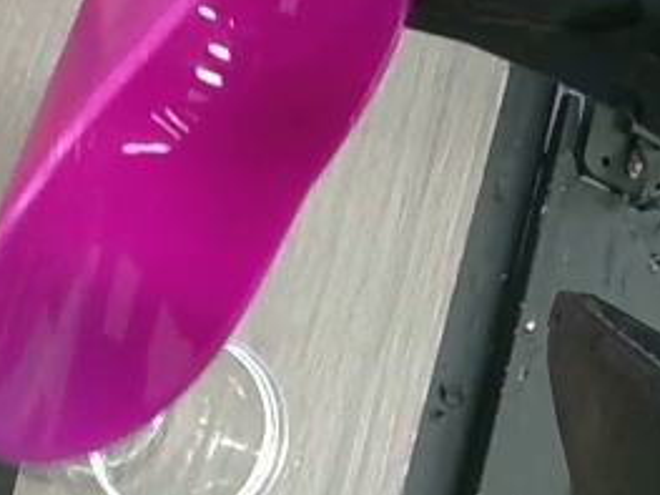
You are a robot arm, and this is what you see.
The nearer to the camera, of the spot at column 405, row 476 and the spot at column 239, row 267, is the spot at column 239, row 267.
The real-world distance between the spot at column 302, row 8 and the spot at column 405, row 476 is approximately 34.0 centimetres.
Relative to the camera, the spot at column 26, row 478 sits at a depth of 40.6 centimetres.
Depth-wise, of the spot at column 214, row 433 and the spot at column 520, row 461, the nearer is the spot at column 214, row 433.
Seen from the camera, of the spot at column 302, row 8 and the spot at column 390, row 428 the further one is the spot at column 390, row 428.
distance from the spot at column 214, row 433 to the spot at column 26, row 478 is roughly 8.2 centimetres
